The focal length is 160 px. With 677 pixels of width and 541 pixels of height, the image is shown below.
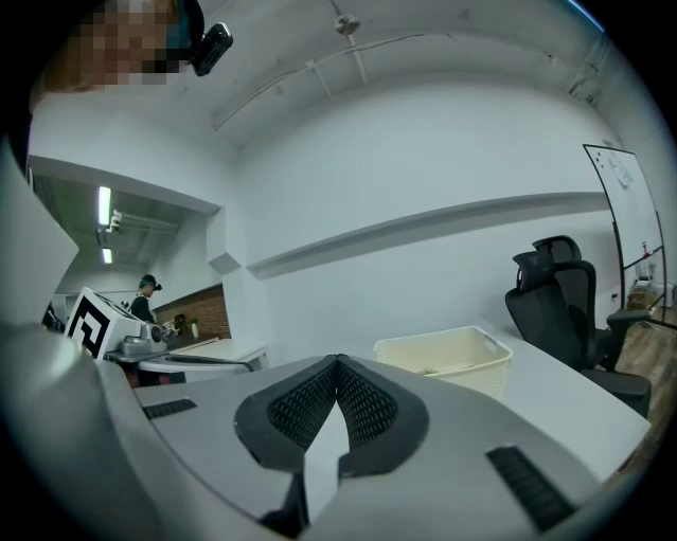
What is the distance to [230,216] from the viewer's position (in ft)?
4.509

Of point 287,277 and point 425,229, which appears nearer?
point 425,229

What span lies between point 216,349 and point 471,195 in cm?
234.9

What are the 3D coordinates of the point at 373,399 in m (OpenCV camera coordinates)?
(0.017, 0.064, 0.066)

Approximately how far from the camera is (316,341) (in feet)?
4.295

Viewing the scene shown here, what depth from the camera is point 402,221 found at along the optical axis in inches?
41.31

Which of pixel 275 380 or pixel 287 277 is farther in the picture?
pixel 287 277

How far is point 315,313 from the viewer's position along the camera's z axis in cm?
131.9

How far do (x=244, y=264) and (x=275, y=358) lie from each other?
100.7 cm

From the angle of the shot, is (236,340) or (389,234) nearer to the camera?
(389,234)

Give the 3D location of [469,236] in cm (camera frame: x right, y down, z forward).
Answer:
(91.6, -24.1, 92.5)

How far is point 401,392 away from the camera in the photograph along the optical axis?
0.196ft

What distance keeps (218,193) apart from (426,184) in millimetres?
1874

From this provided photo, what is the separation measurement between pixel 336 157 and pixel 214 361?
1.446m

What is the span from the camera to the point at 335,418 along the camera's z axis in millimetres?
354

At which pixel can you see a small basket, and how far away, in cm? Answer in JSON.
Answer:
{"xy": [445, 357], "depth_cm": 46.0}

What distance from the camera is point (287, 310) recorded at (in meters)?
1.418

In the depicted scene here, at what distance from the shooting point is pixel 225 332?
1.790 m
